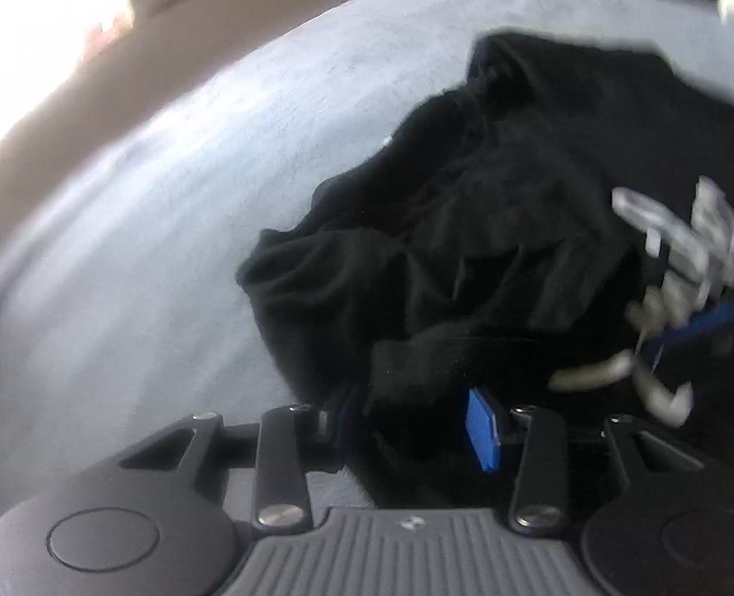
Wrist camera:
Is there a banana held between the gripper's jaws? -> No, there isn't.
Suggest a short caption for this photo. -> Gripper reaching over crumpled black fabric
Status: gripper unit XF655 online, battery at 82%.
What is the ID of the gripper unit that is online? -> XF655
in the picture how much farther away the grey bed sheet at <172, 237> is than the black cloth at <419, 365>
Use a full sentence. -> The camera's distance to the grey bed sheet at <172, 237> is greater than its distance to the black cloth at <419, 365> by 6.8 inches.
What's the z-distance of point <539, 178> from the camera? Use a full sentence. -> Point <539, 178> sits 9.7 inches from the camera.
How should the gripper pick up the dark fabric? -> Pinch a raised fold gently and lift slowly so the fabric doesn't slip or snag.
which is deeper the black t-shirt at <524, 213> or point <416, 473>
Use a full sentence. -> Of the black t-shirt at <524, 213> and point <416, 473>, the camera is farther from the black t-shirt at <524, 213>.
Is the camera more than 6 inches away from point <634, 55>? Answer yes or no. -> yes
